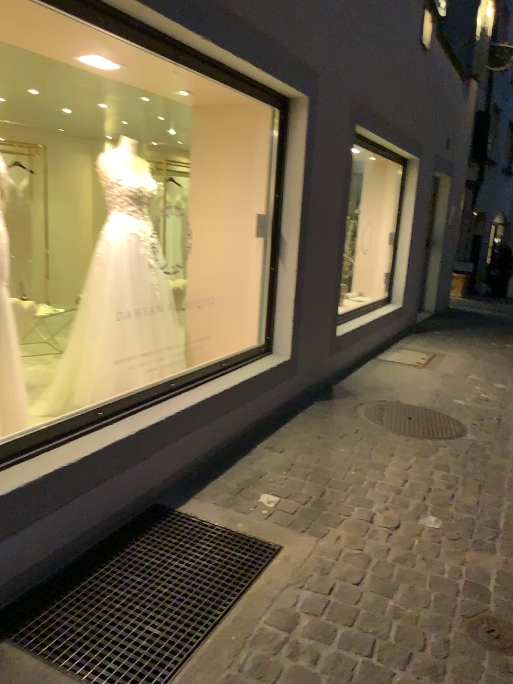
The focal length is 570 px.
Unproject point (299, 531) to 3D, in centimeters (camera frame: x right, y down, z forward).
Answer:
(19, 84, 242)

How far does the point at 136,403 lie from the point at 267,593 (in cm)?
107

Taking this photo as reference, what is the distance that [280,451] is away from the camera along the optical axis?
3.23 m

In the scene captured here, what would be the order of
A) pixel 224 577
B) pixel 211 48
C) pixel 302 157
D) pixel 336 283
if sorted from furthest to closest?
1. pixel 336 283
2. pixel 302 157
3. pixel 211 48
4. pixel 224 577

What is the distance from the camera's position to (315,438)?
3449mm

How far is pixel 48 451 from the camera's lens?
2096 mm

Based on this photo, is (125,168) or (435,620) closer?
(435,620)

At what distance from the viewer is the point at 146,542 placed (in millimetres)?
2285

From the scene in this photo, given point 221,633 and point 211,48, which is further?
point 211,48

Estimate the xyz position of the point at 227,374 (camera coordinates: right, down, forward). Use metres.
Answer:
(-0.17, 0.23, 3.35)

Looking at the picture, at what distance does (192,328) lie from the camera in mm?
4035

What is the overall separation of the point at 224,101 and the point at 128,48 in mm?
1397

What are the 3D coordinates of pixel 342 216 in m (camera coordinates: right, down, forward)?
(0.66, -0.90, 4.33)

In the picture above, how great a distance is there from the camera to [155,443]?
2.60 meters

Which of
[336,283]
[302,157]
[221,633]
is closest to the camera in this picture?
[221,633]

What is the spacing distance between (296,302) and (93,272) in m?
1.35

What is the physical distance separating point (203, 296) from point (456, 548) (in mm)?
2363

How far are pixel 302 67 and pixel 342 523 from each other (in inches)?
102

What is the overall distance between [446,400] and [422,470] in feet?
4.39

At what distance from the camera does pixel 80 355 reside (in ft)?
11.5

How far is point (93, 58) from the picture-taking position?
263 cm

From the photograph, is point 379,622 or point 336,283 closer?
point 379,622

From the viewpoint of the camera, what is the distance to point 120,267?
3.45 m
